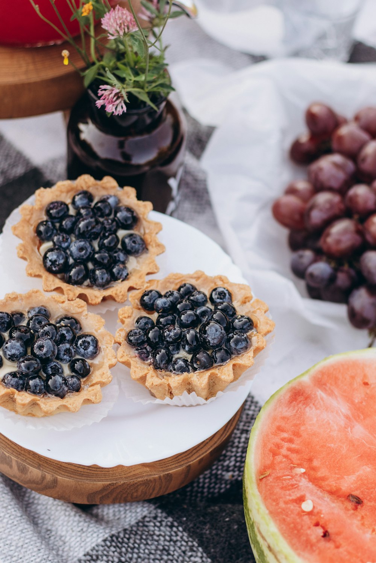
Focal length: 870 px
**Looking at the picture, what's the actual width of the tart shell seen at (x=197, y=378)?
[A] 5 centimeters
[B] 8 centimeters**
B

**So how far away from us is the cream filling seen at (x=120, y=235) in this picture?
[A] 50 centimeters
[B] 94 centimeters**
A

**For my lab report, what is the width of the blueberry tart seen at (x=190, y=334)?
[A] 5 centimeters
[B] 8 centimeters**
B

